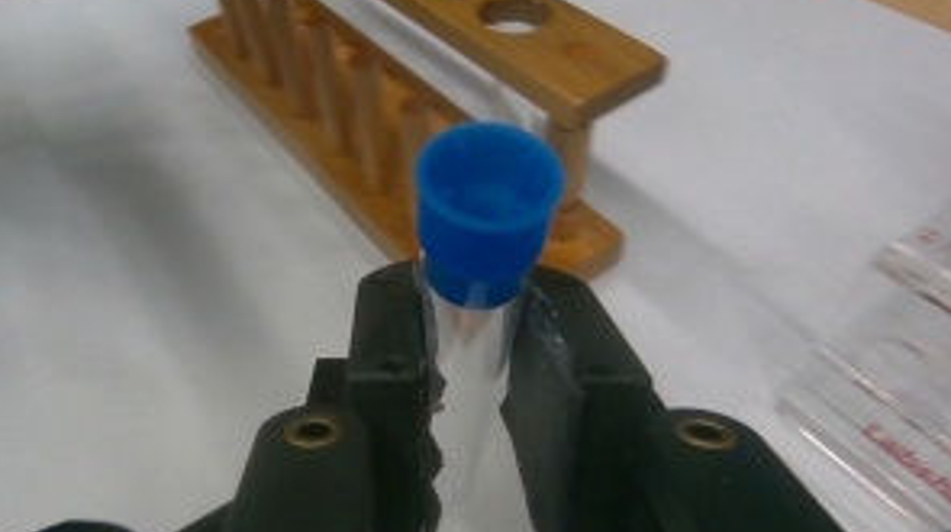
The width across the blue cap at pixel 491,178 works out to 1.1 centimeters.
The range from the camera to the blue cap at pixel 491,178 is 6.5 centimeters.
The length of the blue cap at pixel 491,178 is about 1.9 centimeters.
